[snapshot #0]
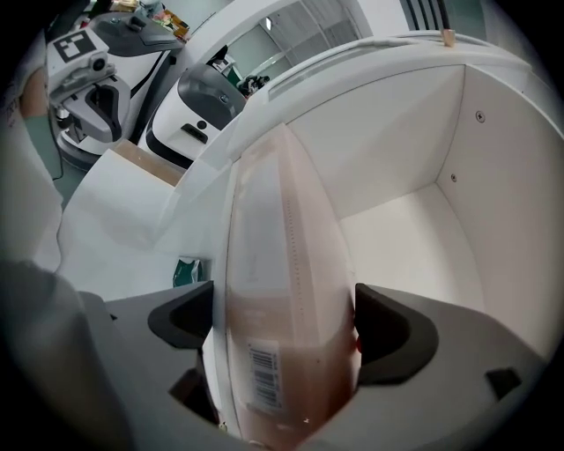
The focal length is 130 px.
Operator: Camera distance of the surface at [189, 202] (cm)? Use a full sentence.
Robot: Along the camera's viewing axis, the surface at [189, 202] is 19.6 centimeters out.
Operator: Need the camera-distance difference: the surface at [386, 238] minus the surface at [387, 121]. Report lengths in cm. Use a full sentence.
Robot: Along the optical axis, the surface at [386, 238] is offset behind the surface at [387, 121] by 11.3 centimeters.
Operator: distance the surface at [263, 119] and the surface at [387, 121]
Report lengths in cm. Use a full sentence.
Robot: The real-world distance between the surface at [263, 119] and the surface at [387, 121] is approximately 13.0 centimeters.
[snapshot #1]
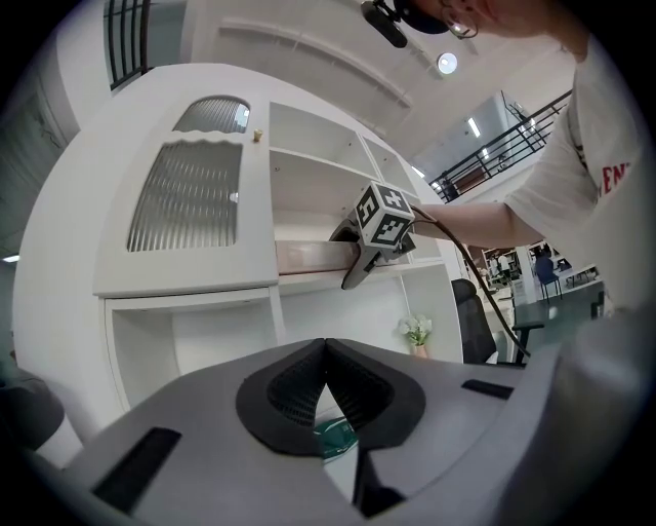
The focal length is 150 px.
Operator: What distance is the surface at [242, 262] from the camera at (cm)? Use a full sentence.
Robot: Looking through the camera, the surface at [242, 262] is about 20.2 centimeters away.
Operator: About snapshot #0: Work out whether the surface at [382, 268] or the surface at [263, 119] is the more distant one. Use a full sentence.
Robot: When the surface at [382, 268] and the surface at [263, 119] are compared by camera distance, the farther is the surface at [382, 268].
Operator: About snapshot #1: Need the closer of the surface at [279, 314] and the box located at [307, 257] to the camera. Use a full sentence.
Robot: Out of the surface at [279, 314] and the box located at [307, 257], closest to the camera is the surface at [279, 314].
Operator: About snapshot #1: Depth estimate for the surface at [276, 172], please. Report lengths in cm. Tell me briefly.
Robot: The surface at [276, 172] sits 36.4 centimeters from the camera.
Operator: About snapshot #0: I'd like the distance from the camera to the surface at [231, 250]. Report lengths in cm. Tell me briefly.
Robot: The depth at the surface at [231, 250] is 8.0 centimeters.
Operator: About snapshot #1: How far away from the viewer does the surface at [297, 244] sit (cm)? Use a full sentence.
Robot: In camera coordinates, the surface at [297, 244] has a depth of 25.9 centimeters.
